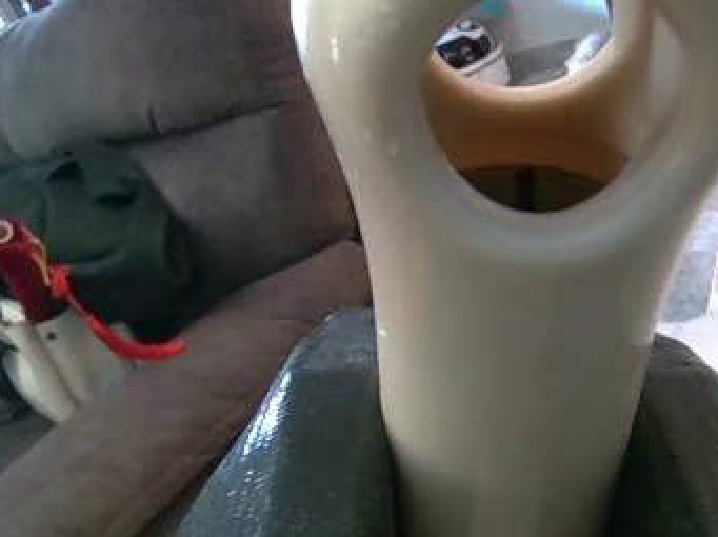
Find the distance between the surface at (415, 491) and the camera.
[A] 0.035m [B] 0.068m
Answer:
[B] 0.068m
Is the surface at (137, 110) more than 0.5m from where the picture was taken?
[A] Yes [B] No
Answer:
[A] Yes
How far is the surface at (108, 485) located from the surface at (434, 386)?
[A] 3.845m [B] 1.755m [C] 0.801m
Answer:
[C] 0.801m
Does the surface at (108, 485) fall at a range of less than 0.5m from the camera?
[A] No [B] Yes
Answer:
[A] No
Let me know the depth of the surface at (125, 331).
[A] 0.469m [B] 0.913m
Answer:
[B] 0.913m
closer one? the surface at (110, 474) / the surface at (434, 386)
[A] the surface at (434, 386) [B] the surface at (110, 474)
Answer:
[A] the surface at (434, 386)
